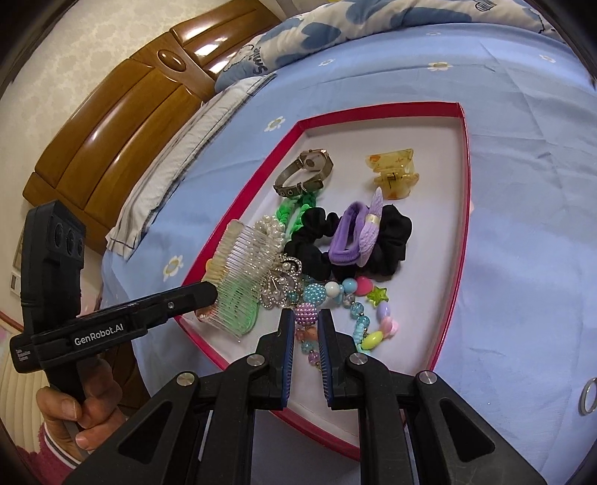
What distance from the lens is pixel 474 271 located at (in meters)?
0.110

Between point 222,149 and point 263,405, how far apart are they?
1.648ft

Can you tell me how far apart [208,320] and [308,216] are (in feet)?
0.364

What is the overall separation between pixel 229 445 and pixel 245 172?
0.335m

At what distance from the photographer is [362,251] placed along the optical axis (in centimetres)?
12.0

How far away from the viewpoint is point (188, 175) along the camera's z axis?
499 mm

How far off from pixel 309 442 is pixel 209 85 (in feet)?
4.162

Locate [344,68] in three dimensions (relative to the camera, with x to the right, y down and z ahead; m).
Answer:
(0.091, -0.414, 0.374)

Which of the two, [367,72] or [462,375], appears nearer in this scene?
[462,375]

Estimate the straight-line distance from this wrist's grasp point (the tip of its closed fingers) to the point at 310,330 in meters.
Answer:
0.017

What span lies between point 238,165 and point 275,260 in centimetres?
25.6

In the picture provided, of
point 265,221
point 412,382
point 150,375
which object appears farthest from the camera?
point 150,375

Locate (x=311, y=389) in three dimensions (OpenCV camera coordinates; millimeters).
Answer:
(5, 82, 124)

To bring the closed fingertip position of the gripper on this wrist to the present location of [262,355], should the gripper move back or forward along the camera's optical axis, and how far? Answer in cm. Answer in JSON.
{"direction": "back", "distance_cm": 4.4}

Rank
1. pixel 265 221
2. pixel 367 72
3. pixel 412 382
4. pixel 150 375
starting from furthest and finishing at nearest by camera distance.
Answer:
pixel 367 72, pixel 150 375, pixel 265 221, pixel 412 382

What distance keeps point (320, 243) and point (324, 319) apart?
0.074 m

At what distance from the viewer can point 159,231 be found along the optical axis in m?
0.403

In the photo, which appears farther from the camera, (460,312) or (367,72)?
(367,72)

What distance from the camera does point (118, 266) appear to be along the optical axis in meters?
0.450

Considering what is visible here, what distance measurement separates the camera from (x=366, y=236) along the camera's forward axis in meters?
0.120

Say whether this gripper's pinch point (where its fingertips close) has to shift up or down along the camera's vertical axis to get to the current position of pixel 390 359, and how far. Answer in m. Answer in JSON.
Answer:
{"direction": "down", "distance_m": 0.021}

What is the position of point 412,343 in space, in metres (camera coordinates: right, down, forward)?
(0.060, 0.048, 0.110)

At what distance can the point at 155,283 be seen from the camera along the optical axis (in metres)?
0.293

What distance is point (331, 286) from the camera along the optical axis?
0.140 metres

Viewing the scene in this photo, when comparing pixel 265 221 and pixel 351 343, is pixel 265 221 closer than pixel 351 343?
No

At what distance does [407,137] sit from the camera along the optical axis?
0.634 ft

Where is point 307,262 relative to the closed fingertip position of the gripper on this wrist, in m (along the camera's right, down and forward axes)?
(0.001, -0.032, 0.022)
